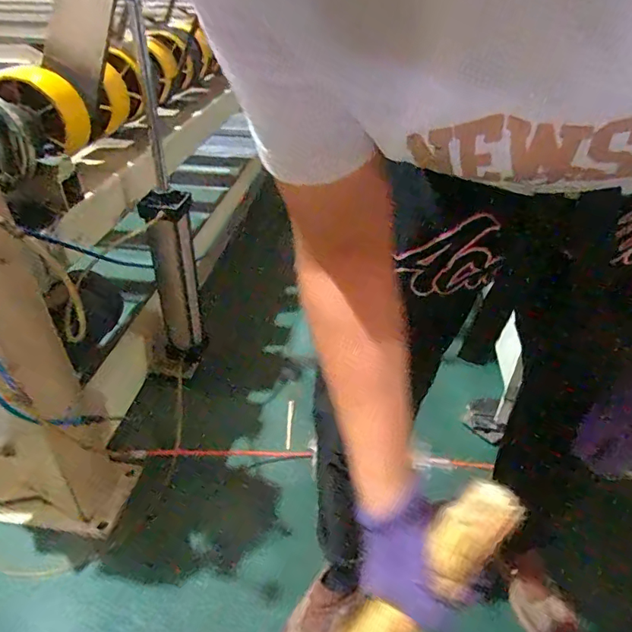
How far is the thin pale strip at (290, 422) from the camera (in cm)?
127.2
